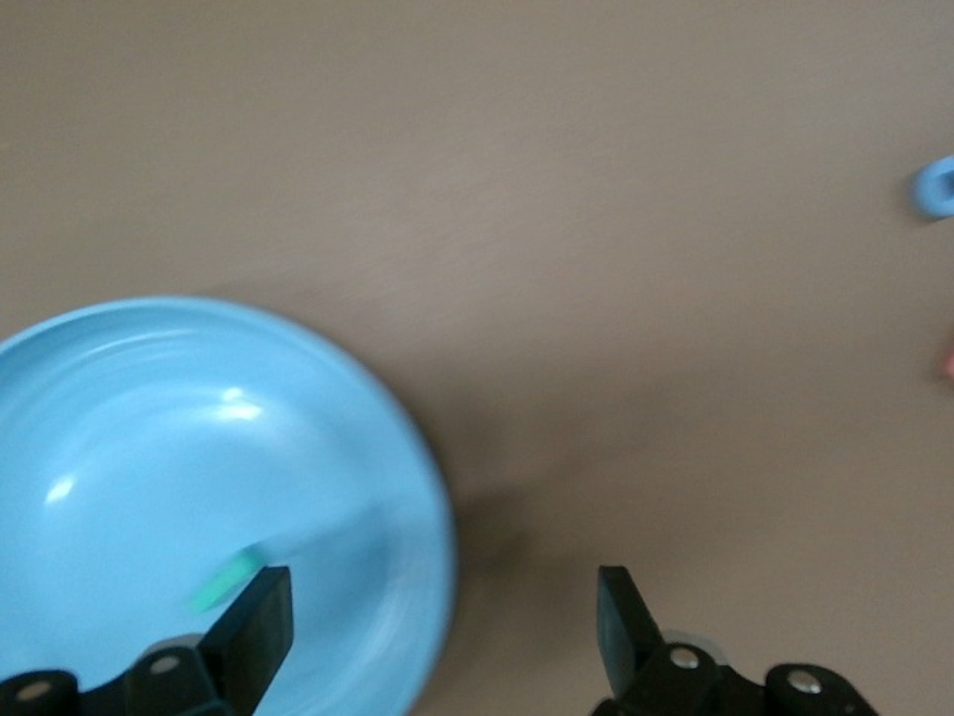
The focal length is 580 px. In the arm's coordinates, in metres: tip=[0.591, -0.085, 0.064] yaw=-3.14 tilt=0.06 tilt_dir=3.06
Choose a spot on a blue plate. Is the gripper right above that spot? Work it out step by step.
Blue plate: at (181, 431)
Going straight down, the gripper lands at: (446, 516)
Gap right in the picture ≈ -0.102 m
Gap up in the picture ≈ 0.033 m
Picture right, in the arm's axes = (cos(yaw), sin(yaw)) = (cos(-3.14), sin(-3.14)) = (-1.000, -0.002)
Picture up, in the arm's axes = (-sin(yaw), cos(yaw)) = (0.002, -1.000)
Move = gap right × picture right + gap up × picture up = -0.102 × (-1.000, -0.002) + 0.033 × (0.002, -1.000) = (0.102, -0.033) m
Goal = tip + move = (0.591, -0.085) + (0.102, -0.033) = (0.693, -0.118) m
Distance to move = √(0.102² + (-0.033)²) = 0.107 m
Lined up (within 0.02 m)? 0.107 ≥ 0.02, so no
